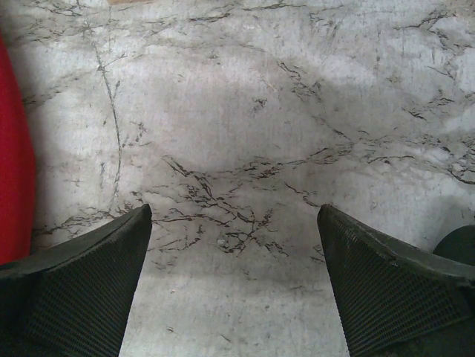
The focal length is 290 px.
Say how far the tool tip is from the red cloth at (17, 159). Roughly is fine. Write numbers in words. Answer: one hundred twenty-eight millimetres
